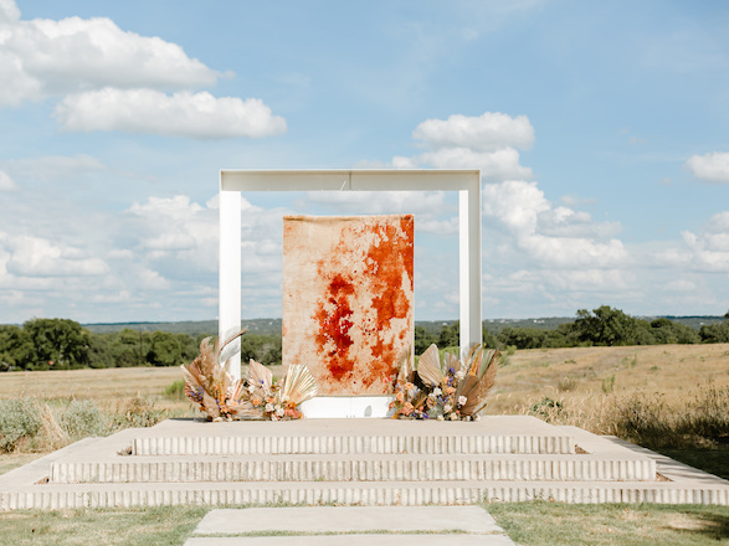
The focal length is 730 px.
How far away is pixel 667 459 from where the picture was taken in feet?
30.8

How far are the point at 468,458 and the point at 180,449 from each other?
11.1 ft

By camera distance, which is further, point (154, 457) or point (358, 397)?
point (358, 397)

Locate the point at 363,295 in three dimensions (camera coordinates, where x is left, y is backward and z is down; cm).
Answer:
(2, -1061, 33)

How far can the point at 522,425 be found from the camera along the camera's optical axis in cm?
978

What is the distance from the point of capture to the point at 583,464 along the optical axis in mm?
8142

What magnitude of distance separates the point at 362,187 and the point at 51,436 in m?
6.20

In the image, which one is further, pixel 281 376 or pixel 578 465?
pixel 281 376

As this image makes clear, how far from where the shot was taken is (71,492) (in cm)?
728

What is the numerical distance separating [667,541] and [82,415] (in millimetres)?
9391

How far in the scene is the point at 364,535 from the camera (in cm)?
579

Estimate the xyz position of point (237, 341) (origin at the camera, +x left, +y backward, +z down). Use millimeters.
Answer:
(1830, -10550, 996)

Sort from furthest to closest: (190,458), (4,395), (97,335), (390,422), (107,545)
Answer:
1. (97,335)
2. (4,395)
3. (390,422)
4. (190,458)
5. (107,545)

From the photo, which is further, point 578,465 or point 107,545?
point 578,465

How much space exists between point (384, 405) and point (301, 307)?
6.11 ft

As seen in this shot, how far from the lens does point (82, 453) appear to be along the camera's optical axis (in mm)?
8541

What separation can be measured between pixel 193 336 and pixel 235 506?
37.5m

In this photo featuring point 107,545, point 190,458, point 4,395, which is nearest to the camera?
point 107,545

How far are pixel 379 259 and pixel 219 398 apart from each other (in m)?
3.01

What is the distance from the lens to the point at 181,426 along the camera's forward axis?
9533 mm

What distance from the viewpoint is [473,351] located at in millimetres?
10519

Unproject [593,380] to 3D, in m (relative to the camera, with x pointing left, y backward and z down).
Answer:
(-6.74, -21.71, 3.17)

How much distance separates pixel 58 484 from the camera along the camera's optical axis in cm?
782
